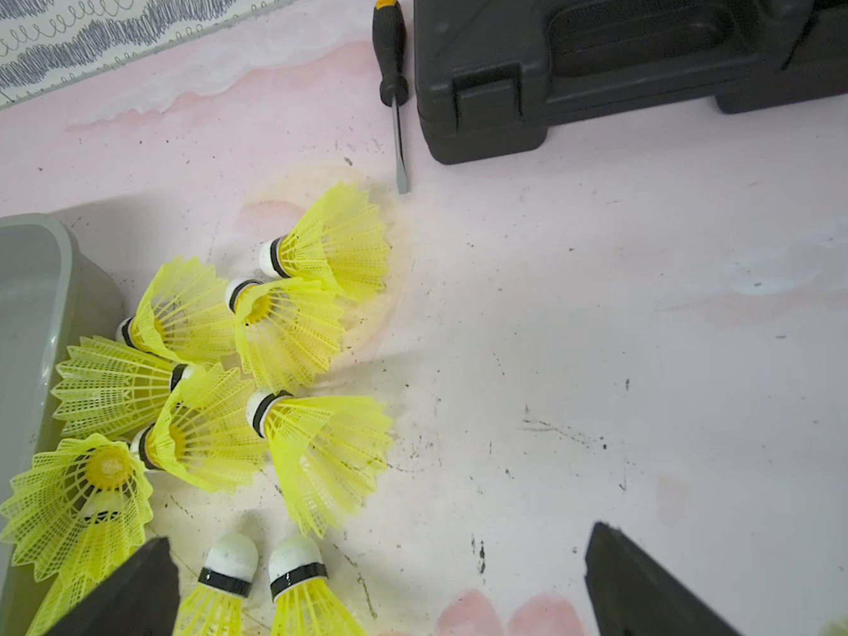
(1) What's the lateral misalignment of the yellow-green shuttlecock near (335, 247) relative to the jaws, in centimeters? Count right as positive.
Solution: -2.5
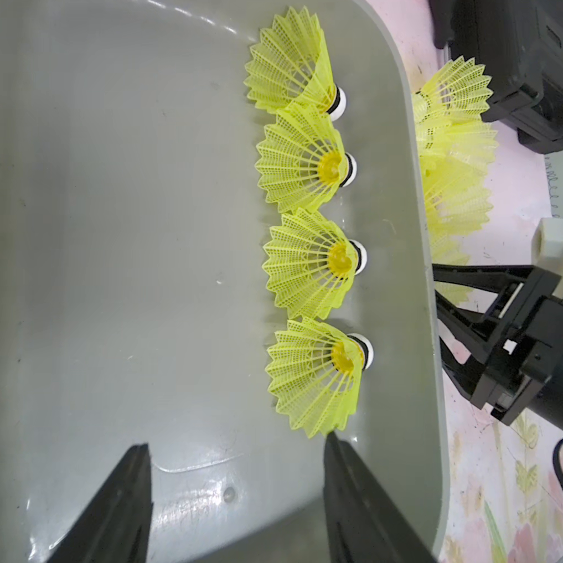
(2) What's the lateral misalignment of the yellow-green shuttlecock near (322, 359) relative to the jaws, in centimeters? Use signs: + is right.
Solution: 5.8
